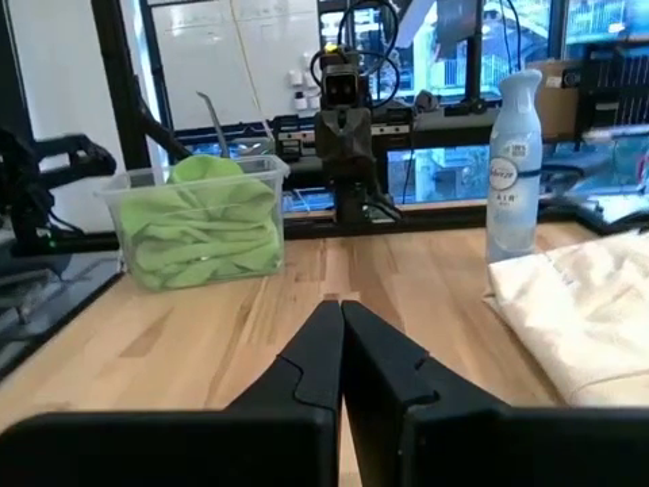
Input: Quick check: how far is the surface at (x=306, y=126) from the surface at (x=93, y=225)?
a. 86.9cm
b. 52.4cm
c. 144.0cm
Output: b
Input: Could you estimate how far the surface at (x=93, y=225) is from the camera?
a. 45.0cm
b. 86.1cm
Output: b
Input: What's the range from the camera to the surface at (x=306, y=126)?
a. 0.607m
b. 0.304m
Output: a
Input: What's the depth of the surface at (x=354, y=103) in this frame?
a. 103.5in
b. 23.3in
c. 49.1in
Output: b
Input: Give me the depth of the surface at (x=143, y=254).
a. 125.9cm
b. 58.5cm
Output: b
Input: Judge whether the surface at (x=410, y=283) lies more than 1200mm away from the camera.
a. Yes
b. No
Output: b
